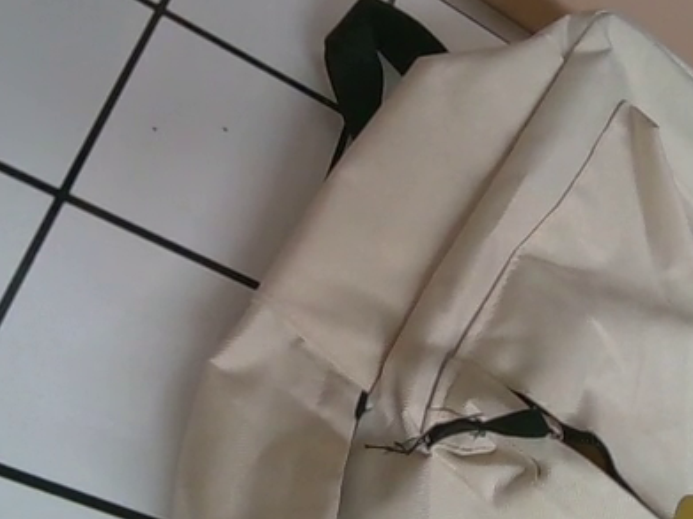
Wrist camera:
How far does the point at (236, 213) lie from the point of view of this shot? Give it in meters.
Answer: It's about 0.297 m away.
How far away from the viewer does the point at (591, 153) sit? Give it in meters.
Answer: That's 0.294 m.
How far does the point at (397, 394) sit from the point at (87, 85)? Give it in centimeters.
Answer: Close to 17.6 cm.
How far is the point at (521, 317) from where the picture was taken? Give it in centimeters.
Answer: Around 27.2 cm.
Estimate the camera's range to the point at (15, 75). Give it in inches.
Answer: 10.7 in, roughly.
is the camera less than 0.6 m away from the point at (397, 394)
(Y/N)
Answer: Y
